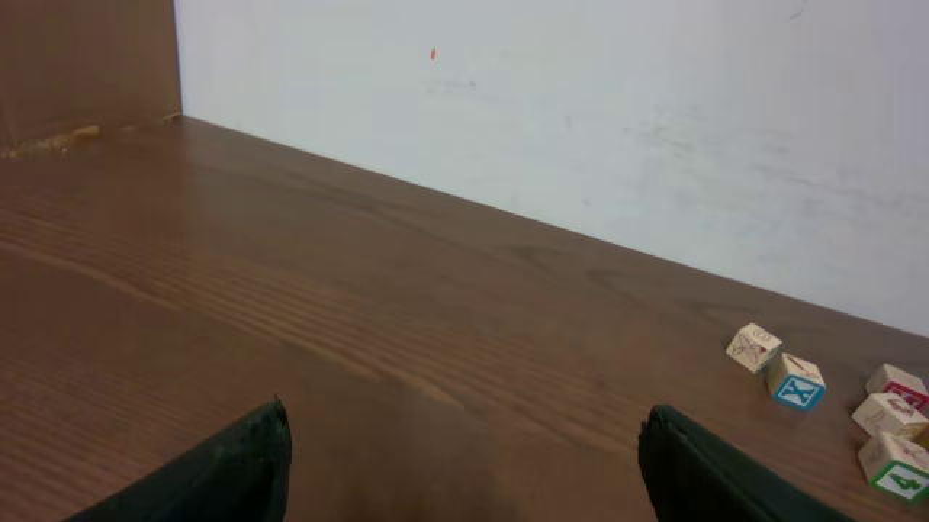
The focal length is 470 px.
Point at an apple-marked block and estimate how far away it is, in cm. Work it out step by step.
Location: (752, 347)
Endpoints: (742, 363), (764, 331)
Size in the image = √((764 − 742)² + (363 − 331)²) = 39 px
True size ≈ 3.6 cm
Distance from the camera = focal length × true size ÷ size in the image = 470 × 3.6 ÷ 39 = 43.4 cm
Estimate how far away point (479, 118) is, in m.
0.581
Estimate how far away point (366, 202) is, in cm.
56.0
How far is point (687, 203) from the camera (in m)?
0.569
